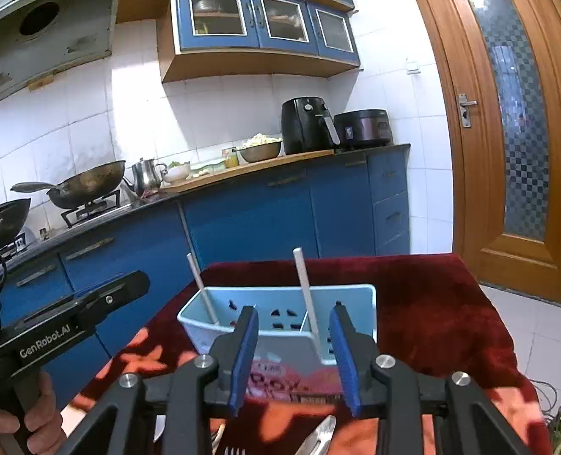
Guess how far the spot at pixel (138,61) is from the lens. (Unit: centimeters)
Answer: 92.1 cm.
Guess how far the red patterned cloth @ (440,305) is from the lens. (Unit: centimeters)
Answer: 30.4 cm.
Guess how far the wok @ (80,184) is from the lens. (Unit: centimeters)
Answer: 60.8 cm.
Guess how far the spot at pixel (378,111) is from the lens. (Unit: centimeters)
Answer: 121.5 cm.
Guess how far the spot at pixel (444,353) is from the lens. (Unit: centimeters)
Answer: 23.0 cm.
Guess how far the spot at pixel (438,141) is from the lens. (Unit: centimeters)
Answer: 115.5 cm.
